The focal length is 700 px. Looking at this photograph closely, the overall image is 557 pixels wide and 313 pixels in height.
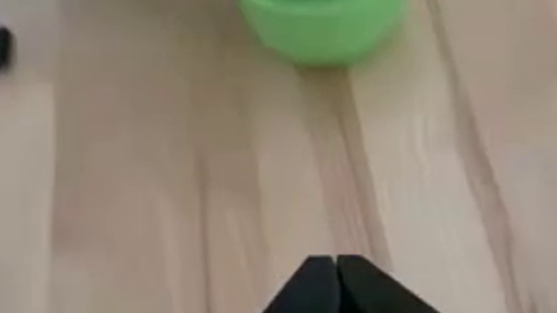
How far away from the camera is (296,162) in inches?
11.46

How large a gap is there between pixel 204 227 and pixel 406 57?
0.115 metres

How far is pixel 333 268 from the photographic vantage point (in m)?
0.100

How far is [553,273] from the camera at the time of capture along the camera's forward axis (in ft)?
0.824

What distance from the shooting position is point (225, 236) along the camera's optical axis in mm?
280

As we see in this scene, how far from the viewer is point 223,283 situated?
0.888 feet

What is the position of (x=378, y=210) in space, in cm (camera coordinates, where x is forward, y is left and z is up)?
(27.5, -3.9, -2.1)

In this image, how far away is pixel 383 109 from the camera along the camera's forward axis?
0.974ft

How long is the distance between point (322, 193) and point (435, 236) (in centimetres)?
4.7

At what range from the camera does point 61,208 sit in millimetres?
300

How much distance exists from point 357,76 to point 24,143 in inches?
6.10

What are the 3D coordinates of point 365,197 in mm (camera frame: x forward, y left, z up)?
(279, -35, -16)

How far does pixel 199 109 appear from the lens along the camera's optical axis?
0.313 meters

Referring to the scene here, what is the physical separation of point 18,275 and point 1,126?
0.079 metres

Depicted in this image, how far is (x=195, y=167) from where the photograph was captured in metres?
0.299

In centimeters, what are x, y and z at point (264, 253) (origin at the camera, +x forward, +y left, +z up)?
(27.4, 0.6, -3.8)

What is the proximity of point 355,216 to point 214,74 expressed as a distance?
9.7 centimetres
